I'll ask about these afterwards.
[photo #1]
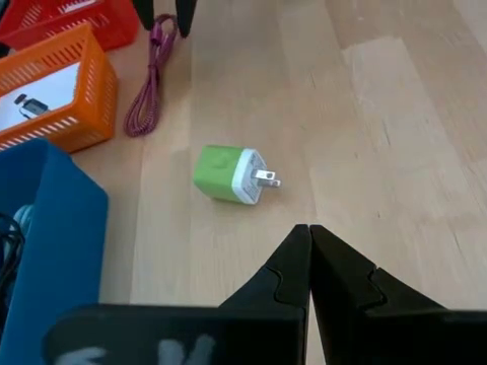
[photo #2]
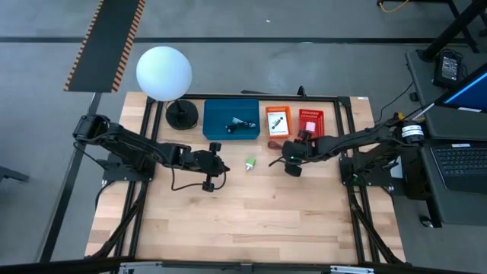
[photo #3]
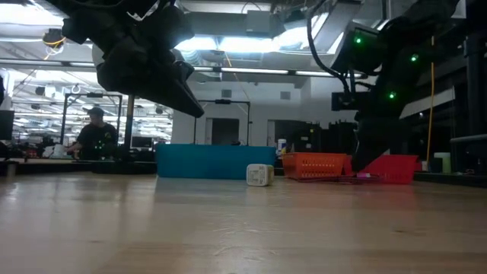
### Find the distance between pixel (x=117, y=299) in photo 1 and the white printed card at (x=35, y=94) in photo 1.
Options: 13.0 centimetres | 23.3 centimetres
23.3 centimetres

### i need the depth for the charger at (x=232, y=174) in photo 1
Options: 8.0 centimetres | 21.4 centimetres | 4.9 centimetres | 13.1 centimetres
21.4 centimetres

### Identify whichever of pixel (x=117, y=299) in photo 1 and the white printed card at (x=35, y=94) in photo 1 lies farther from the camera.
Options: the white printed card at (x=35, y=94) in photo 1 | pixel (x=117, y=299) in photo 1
the white printed card at (x=35, y=94) in photo 1

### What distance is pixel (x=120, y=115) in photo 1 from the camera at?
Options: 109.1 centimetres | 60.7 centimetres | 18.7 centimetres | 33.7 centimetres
33.7 centimetres

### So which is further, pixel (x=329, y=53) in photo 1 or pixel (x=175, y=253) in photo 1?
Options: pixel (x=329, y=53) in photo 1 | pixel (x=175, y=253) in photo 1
pixel (x=329, y=53) in photo 1

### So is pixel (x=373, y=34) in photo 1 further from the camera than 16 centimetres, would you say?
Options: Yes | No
Yes

